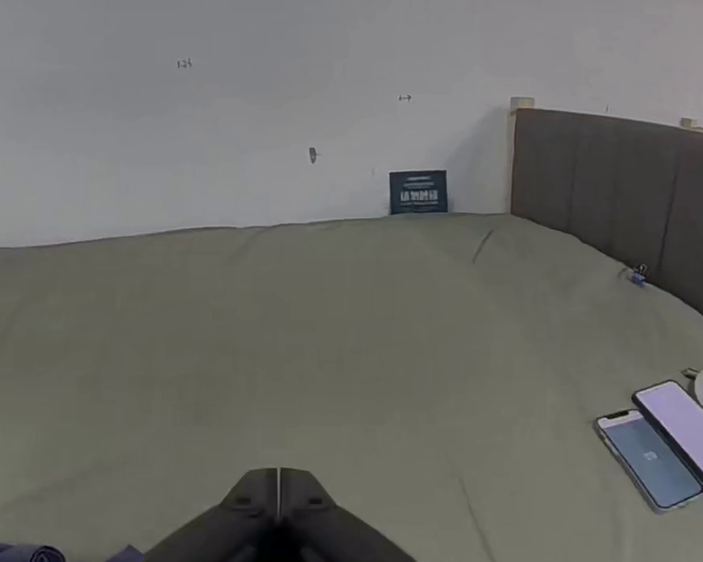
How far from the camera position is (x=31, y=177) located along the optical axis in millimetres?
1082

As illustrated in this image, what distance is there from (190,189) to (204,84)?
0.293 metres

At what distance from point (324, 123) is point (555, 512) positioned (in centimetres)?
109.5

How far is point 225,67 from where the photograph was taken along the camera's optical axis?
110.0cm

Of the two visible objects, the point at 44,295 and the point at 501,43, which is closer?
the point at 44,295

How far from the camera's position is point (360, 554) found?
0.074m

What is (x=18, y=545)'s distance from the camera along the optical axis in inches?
10.58

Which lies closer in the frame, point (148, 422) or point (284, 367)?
point (148, 422)

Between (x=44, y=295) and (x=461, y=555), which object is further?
(x=44, y=295)

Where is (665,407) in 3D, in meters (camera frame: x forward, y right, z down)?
(0.459, 0.379, 0.148)

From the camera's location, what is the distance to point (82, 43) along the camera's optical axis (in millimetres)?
985

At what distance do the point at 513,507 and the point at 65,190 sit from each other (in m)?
1.304

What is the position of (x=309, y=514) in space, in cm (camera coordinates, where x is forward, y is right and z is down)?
(8.7, -0.8, 4.9)

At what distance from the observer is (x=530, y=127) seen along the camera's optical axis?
1148 mm

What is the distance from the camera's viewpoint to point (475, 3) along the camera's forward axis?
1.157 meters

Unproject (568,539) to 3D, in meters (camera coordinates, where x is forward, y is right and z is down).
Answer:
(0.328, 0.192, 0.218)

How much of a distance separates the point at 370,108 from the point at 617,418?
3.341 ft

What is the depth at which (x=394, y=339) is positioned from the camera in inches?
24.93

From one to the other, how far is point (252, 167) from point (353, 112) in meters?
0.318

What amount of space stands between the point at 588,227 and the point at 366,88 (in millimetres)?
684

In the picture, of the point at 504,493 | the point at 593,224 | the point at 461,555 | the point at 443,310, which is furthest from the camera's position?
the point at 593,224

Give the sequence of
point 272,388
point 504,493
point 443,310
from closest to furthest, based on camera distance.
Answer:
point 504,493
point 272,388
point 443,310

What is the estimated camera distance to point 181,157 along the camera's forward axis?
3.815 ft
